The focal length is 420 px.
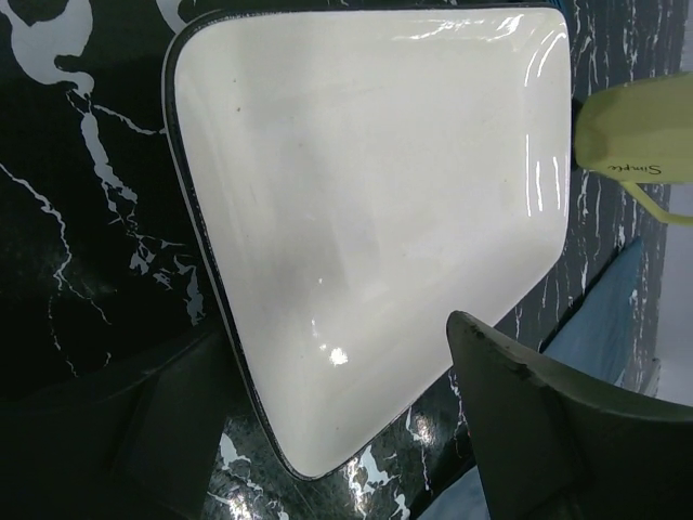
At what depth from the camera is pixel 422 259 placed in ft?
0.69

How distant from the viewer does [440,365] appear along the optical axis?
0.20 meters

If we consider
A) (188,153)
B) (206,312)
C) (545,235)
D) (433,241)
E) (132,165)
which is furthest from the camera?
(545,235)

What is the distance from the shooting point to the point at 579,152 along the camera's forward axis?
34.6 cm

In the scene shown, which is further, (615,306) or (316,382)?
(615,306)

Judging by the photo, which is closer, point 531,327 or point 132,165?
point 132,165

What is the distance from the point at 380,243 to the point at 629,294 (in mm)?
524

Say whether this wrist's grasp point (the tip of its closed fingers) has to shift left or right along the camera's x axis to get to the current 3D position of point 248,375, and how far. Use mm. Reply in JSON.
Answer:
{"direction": "left", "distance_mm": 26}

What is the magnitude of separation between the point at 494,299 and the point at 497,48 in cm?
13.8

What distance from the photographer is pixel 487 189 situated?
24.5cm

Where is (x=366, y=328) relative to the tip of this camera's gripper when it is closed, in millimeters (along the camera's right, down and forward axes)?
(10, 8, 32)

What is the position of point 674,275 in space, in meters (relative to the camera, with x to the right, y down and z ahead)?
(0.593, 0.021, 0.759)

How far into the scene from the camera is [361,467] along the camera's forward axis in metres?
0.22

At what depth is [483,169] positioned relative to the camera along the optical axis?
0.24 metres

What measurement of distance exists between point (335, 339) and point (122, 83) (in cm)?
11.1

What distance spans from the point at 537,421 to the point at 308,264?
0.10 m

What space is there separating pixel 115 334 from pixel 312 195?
0.08m

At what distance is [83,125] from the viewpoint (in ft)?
0.37

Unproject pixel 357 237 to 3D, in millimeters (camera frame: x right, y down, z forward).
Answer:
(4, -11, 175)

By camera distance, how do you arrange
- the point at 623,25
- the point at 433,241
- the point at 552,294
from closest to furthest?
the point at 433,241
the point at 552,294
the point at 623,25

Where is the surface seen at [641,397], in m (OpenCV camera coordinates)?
(0.052, 0.024, 0.074)

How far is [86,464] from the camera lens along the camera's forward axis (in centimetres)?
6.3

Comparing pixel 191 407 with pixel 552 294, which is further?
pixel 552 294

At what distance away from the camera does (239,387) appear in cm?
15.9

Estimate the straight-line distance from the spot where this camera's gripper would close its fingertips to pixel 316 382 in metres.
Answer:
0.03

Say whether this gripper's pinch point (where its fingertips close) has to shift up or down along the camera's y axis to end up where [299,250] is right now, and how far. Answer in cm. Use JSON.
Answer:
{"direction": "up", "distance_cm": 2.4}

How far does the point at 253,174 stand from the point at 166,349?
0.06 meters
